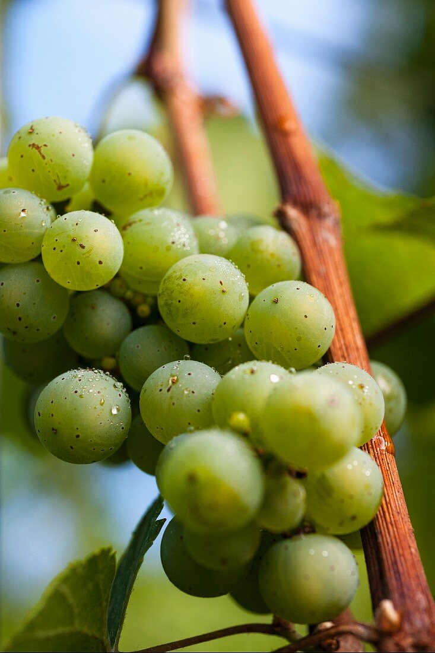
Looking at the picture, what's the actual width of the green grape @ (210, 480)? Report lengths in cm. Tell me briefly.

Approximately 1.4 cm.

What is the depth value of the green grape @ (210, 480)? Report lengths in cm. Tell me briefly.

About 12.4 cm from the camera.

